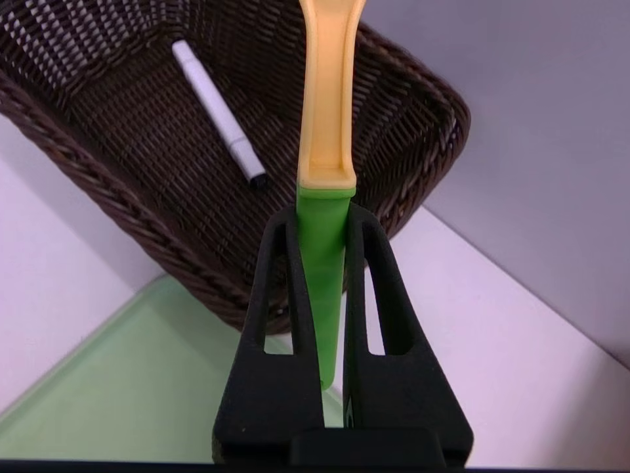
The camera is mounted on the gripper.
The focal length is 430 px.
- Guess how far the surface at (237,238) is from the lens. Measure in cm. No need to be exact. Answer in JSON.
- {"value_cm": 31}
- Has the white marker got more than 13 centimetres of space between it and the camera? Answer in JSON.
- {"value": true}
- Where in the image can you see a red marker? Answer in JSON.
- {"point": null}
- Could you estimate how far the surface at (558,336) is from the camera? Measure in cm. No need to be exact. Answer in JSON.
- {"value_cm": 34}
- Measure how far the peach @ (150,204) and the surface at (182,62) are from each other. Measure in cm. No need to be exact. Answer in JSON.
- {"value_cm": null}
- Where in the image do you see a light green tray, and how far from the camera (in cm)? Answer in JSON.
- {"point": [132, 387], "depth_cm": 26}
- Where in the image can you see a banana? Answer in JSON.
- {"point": null}
